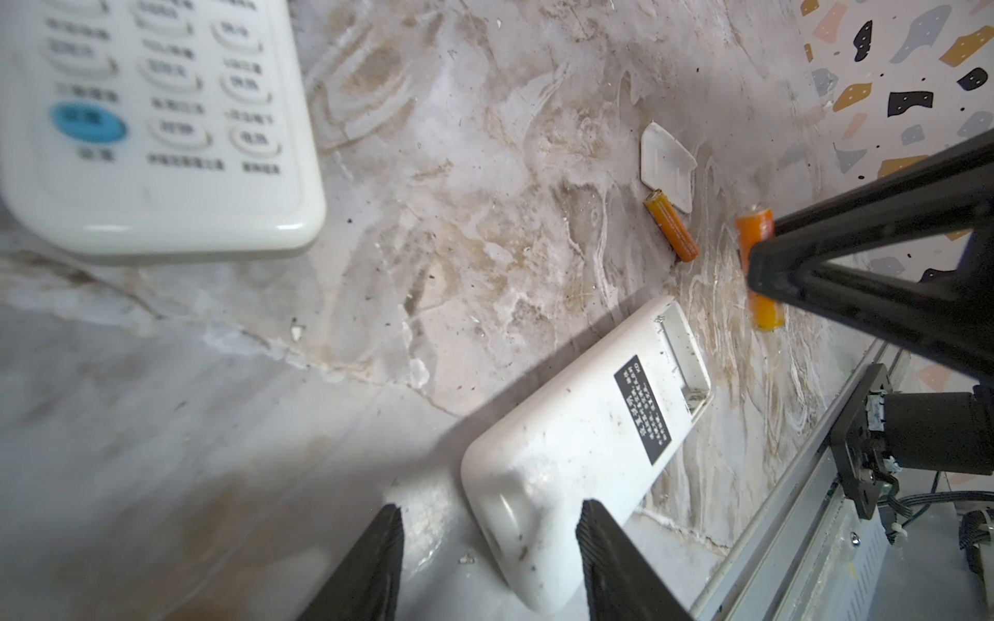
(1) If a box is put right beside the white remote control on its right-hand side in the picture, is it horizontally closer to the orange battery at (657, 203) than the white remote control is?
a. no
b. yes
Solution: b
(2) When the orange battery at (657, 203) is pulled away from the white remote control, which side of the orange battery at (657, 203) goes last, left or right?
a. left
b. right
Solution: a
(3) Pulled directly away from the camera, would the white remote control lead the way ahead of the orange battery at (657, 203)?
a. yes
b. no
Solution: b
